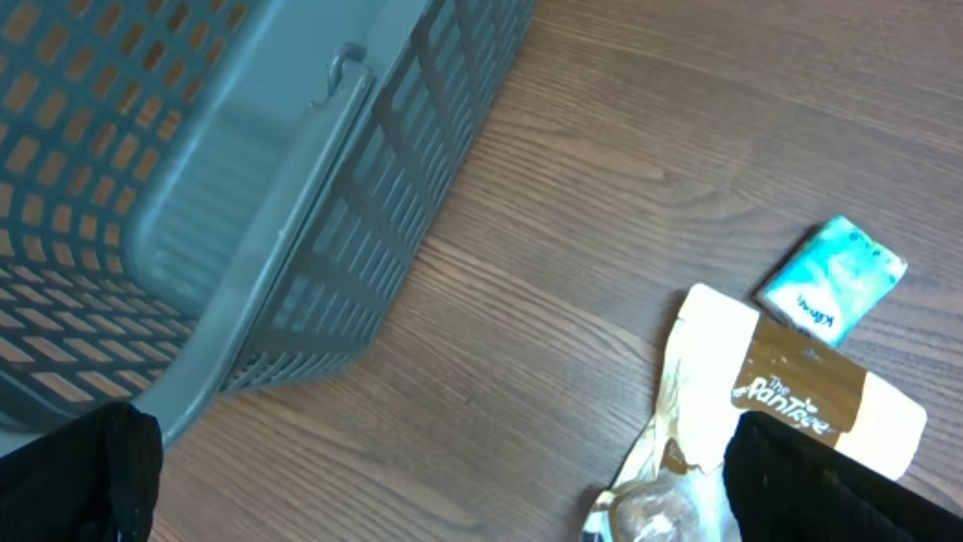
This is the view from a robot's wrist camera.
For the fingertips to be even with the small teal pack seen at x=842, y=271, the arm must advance 26 cm.
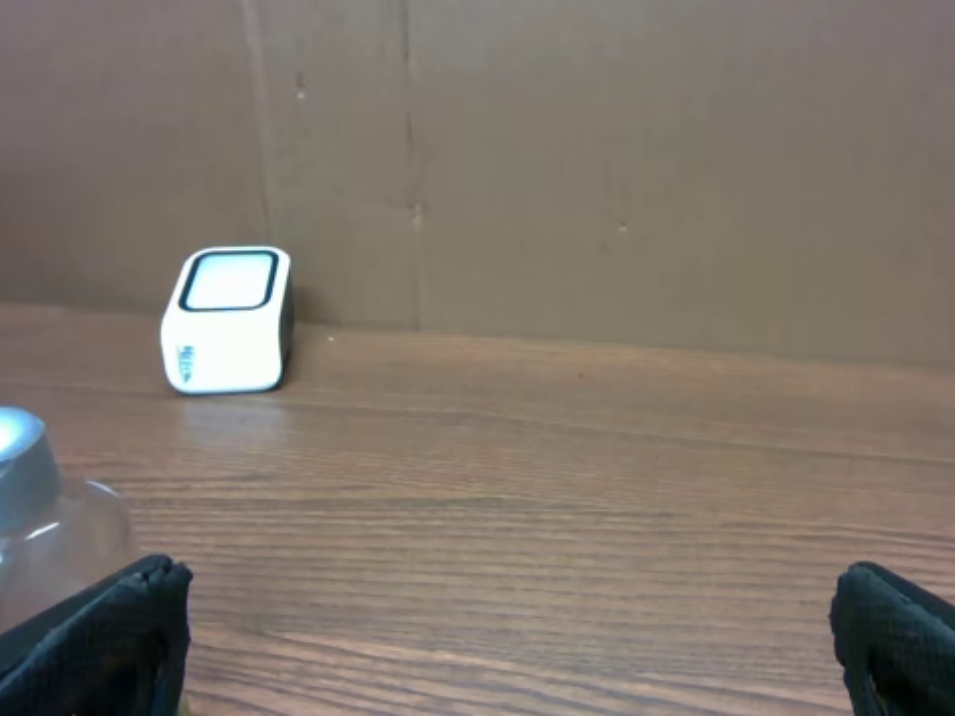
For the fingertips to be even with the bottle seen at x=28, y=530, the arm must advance 7 cm.
